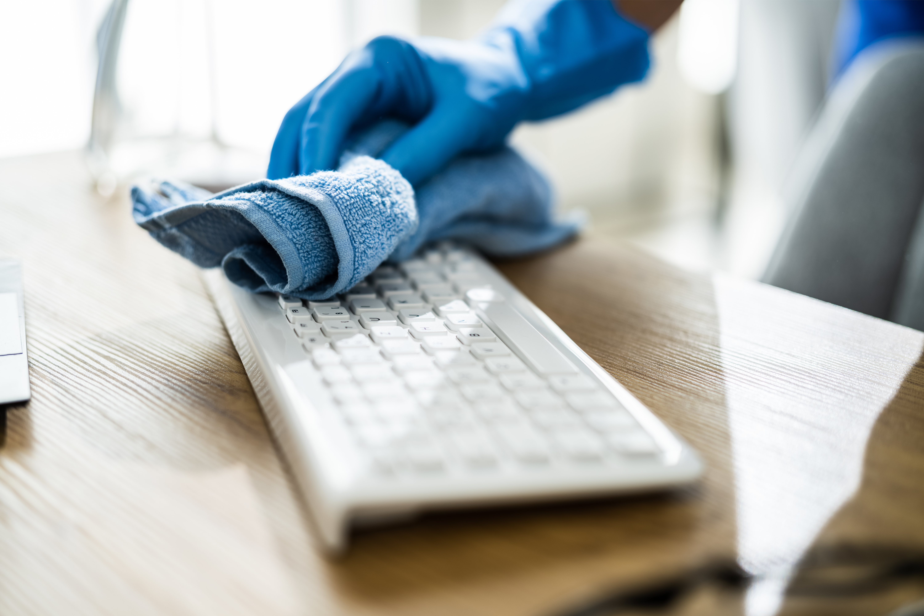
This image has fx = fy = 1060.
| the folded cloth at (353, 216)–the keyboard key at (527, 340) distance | 3.4 inches. |
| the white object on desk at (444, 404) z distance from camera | 14.4 inches. |
